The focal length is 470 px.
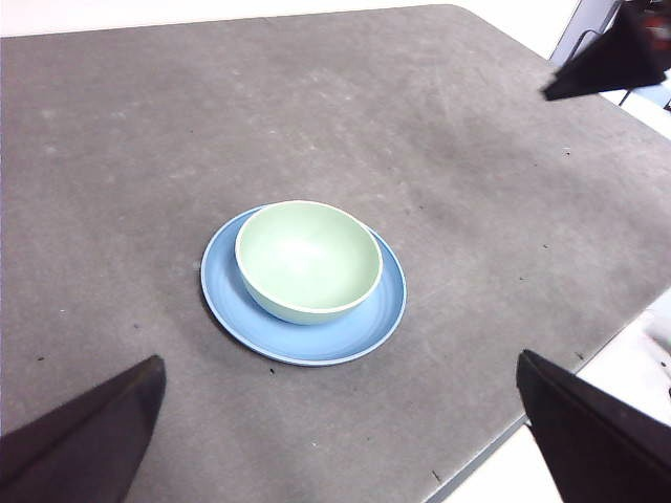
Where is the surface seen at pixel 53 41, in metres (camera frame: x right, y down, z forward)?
(-0.413, -0.301, 0.680)

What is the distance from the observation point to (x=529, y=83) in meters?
0.943

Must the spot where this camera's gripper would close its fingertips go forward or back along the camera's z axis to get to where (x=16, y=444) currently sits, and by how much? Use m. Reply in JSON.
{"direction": "back", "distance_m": 0.042}

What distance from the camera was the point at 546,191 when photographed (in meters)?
0.696

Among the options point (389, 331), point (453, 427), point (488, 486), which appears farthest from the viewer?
point (389, 331)

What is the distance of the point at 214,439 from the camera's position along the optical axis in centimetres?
36.5

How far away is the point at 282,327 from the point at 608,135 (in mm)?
738

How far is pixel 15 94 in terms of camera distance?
0.586m

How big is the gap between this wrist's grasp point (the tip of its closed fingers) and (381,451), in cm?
29.6

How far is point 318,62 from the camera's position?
0.813m

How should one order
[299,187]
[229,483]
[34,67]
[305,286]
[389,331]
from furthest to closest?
[34,67] → [299,187] → [305,286] → [389,331] → [229,483]

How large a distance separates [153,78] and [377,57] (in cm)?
40.4

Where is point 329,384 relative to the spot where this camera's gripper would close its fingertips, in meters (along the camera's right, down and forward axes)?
(-0.013, 0.086, 0.294)

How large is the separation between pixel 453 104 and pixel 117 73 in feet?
1.719

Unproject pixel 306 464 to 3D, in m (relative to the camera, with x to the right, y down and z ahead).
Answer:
(-0.028, 0.164, 0.367)

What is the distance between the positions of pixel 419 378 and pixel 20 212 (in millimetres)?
419

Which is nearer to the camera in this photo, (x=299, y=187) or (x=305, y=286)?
(x=305, y=286)

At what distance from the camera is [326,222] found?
500mm

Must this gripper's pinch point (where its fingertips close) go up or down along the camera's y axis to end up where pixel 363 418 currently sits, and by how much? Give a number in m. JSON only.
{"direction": "down", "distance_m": 0.111}

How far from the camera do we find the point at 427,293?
51.1cm

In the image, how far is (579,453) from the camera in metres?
0.095

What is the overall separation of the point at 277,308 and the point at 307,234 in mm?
110

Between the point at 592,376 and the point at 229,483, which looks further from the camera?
the point at 592,376

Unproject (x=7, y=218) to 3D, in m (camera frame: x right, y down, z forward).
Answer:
(-0.324, -0.033, 0.461)

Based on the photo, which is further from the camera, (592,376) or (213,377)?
(592,376)

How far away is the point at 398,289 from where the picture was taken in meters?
0.491

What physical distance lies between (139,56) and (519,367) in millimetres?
748
